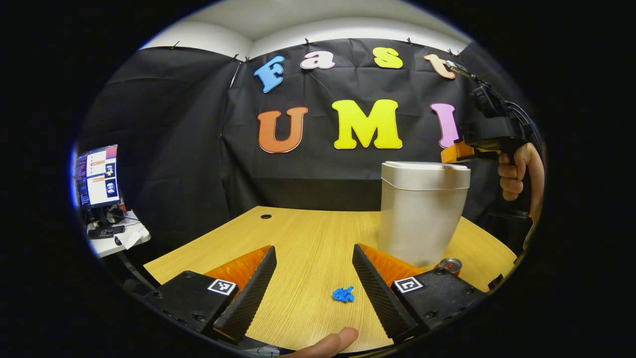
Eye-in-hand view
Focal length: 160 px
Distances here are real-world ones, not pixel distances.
### How far is the spot at pixel column 261, row 145 from the spot at pixel column 217, row 107?
~43.8 cm

### How far is the spot at pixel column 378, row 94 from the spot at pixel column 393, row 72?
~22.0 cm

### How far is the spot at pixel column 277, row 101 from the spot at pixel column 223, row 259?
~86.5 cm

### Could you estimate how far the spot at pixel column 378, row 94 is from the camera?
~66.1 cm

